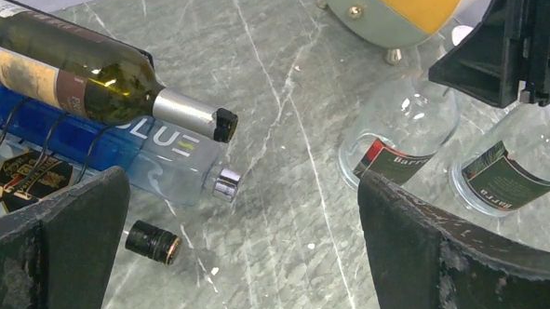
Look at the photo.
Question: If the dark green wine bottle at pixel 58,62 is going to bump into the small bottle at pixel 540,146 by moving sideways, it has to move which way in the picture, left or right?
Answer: right

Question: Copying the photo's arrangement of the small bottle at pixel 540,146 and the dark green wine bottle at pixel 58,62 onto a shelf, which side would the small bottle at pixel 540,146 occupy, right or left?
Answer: right

